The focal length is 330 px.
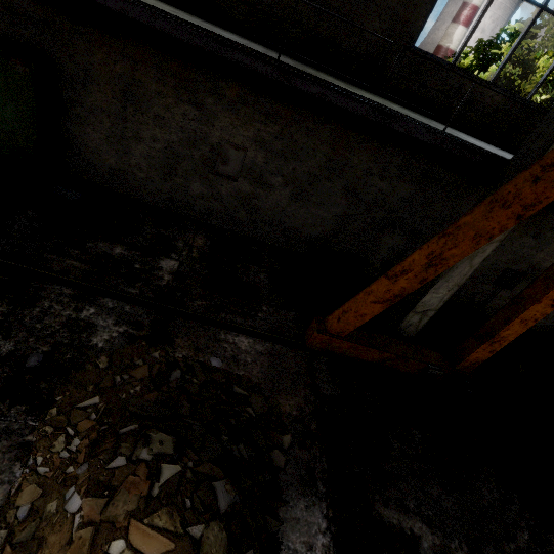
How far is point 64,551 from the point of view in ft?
9.01

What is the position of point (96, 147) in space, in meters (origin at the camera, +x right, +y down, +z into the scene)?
(-4.12, -2.95, 7.12)

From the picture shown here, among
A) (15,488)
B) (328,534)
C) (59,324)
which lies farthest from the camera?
(59,324)

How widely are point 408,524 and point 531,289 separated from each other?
12.1ft

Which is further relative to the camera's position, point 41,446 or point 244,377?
point 244,377

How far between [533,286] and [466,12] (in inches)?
3407

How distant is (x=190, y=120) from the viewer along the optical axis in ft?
22.4

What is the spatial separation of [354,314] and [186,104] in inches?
213

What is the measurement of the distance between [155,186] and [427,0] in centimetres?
653

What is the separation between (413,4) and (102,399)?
8074 millimetres

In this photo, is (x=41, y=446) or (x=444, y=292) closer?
(x=41, y=446)

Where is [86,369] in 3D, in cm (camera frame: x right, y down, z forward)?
(-256, 123, 430)

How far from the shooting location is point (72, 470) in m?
3.37

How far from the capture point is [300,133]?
7.07m

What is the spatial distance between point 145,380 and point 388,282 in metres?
3.71

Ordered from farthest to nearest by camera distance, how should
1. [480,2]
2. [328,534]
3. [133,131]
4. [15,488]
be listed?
1. [480,2]
2. [133,131]
3. [328,534]
4. [15,488]

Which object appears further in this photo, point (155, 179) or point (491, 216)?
point (155, 179)

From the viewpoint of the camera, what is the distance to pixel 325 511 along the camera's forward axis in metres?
4.20

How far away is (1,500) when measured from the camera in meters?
3.07

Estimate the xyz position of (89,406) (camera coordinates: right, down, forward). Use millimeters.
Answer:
(-2327, 1585, 3982)

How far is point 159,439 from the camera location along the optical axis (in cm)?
363

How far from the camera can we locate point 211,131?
6.99 metres

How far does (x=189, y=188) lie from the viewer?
777 cm
